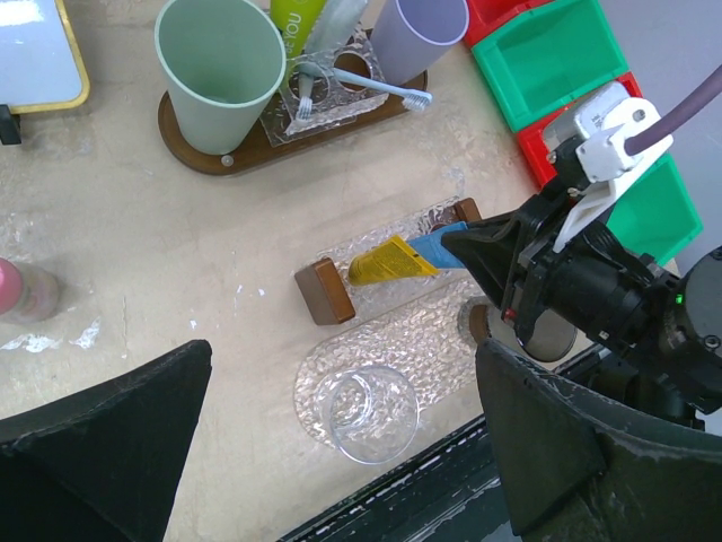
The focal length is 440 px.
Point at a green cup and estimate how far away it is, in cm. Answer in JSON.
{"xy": [221, 53], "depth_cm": 36.0}
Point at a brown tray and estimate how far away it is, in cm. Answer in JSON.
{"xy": [254, 153], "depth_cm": 43.2}
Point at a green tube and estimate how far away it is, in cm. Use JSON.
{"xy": [295, 17], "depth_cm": 34.3}
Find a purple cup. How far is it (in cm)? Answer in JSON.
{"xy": [412, 47], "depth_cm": 41.3}
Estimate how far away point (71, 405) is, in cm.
8.7
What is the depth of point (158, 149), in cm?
42.3
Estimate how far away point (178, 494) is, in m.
0.396
